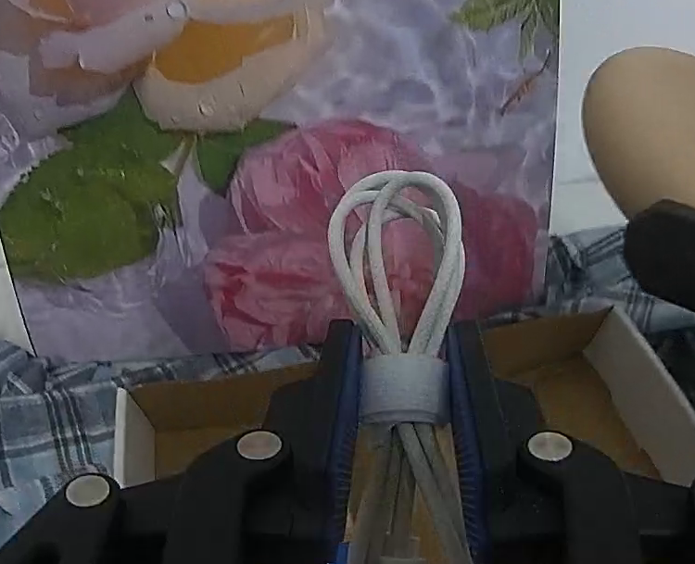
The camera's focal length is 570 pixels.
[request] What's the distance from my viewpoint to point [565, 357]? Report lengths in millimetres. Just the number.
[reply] 283
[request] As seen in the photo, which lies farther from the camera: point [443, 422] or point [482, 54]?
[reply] point [482, 54]
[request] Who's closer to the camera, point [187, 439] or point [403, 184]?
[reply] point [403, 184]
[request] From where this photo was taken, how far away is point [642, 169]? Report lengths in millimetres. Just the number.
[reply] 96
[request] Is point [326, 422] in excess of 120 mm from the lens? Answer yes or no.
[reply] No
